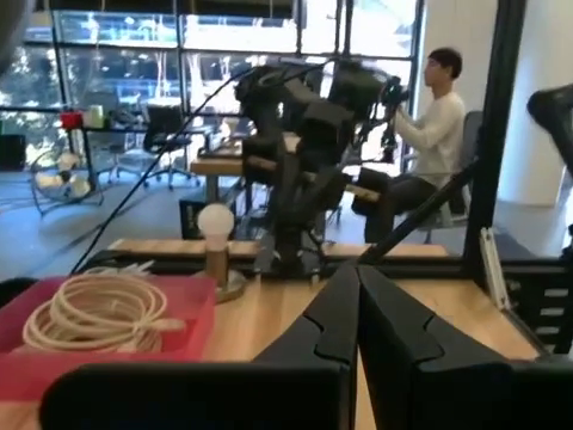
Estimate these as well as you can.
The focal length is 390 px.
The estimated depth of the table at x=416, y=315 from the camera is 7 centimeters.
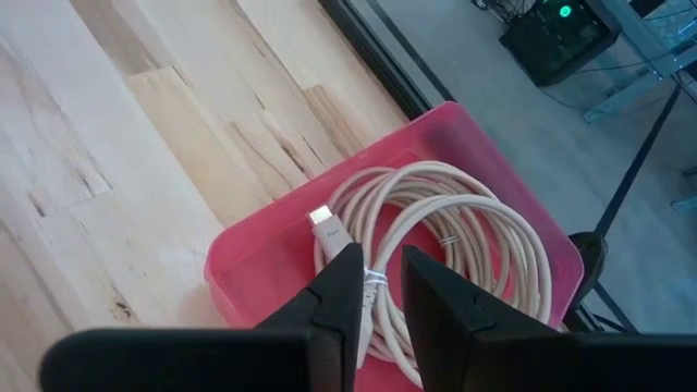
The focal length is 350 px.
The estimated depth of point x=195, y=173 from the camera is 25 centimeters.
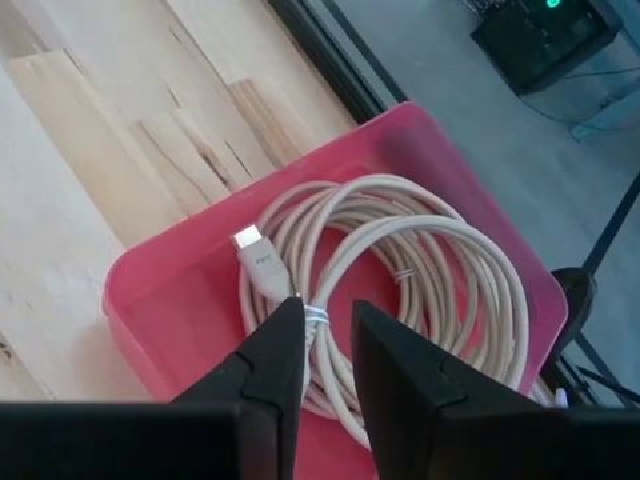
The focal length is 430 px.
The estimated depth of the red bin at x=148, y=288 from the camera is 23 centimeters.
